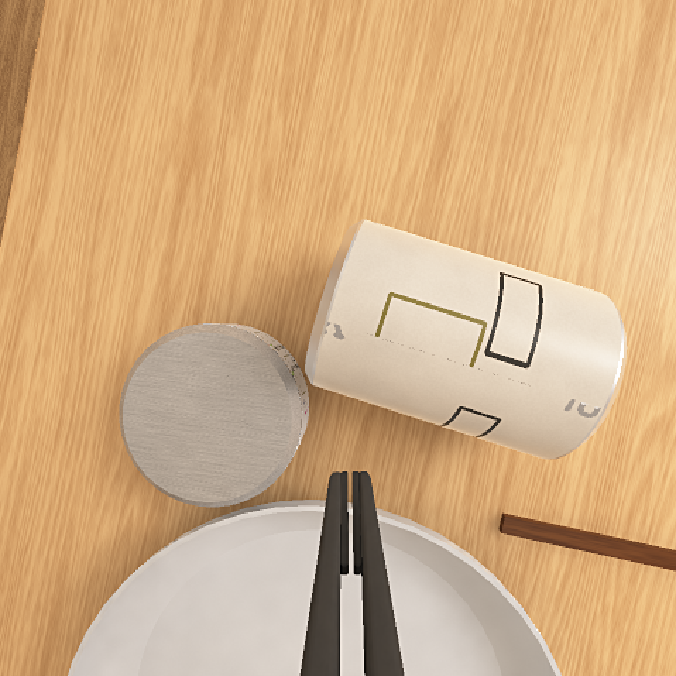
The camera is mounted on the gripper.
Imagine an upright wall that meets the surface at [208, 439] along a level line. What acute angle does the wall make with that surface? About 90°
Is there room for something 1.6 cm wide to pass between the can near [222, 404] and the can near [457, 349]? No
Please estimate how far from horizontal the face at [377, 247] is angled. About 38°
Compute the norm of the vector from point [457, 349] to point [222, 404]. About 10.7 cm
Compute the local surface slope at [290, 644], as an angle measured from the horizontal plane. About 0°
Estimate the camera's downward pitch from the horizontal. About 86°
